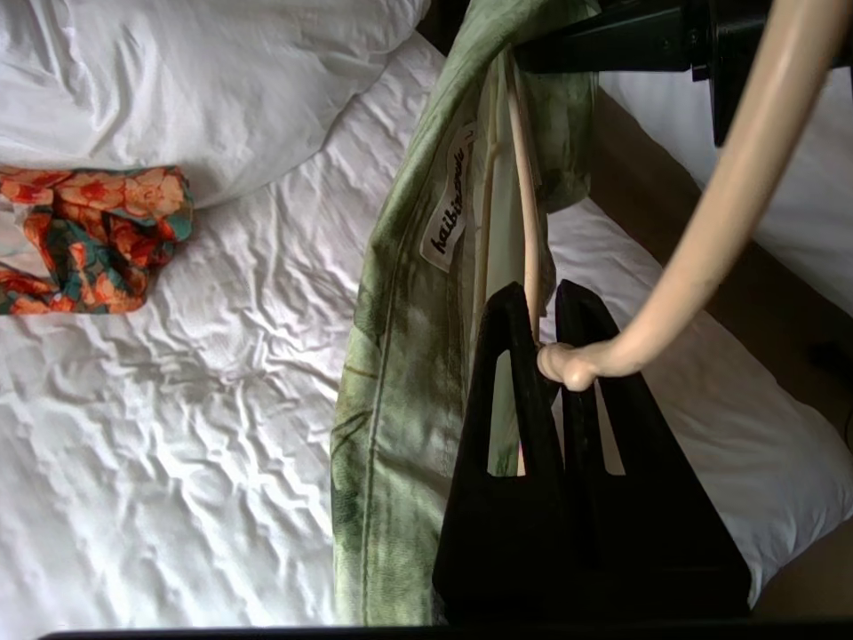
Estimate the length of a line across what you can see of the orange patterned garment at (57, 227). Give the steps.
Actual span ≈ 22.0 cm
Opposite edges: (57, 170), (58, 311)
Apparent span = √((58 - 57)² + (311 - 170)²) = 141 px
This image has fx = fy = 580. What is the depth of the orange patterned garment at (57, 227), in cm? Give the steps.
Depth = focal length · actual span / apparent span = 580 · 22.0 / 141 = 90.5 cm
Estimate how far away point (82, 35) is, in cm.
82.5
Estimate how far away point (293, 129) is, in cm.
101.9
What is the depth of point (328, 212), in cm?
102.4
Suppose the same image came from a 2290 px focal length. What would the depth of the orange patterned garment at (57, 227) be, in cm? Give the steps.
Depth = focal length · actual span / apparent span = 2290 · 22.0 / 141 = 357.3 cm
